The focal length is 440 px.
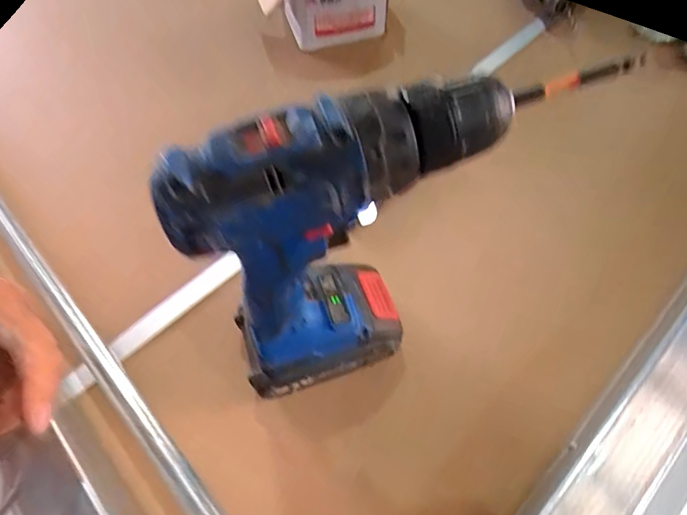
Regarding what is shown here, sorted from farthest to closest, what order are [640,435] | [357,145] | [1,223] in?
[1,223]
[640,435]
[357,145]

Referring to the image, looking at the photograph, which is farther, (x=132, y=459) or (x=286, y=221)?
(x=132, y=459)

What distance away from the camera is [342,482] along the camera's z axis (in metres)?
0.308

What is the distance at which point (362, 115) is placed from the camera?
181 mm

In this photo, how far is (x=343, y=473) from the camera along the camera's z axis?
311 millimetres

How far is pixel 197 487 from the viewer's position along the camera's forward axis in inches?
11.14

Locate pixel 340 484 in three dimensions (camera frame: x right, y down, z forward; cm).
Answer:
(-0.2, 15.8, 30.8)

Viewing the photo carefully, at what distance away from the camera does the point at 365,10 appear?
21.98 inches

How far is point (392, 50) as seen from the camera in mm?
575

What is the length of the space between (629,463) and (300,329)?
211 mm

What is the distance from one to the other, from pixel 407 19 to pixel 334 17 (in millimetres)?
104

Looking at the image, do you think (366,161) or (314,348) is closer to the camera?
(366,161)

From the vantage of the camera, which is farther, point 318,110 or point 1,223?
point 1,223

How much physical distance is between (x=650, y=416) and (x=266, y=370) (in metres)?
0.244

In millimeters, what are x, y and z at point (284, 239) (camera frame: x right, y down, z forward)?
(-28, -9, 212)

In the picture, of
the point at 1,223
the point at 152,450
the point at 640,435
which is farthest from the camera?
the point at 1,223

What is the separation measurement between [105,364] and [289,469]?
0.509ft

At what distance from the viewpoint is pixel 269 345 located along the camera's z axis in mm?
291

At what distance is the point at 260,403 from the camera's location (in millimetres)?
339

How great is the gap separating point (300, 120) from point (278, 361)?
0.178 metres

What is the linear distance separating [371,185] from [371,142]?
2.0 centimetres

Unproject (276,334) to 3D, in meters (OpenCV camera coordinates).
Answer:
(-0.044, 0.050, 0.286)

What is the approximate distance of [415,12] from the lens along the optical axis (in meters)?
0.549
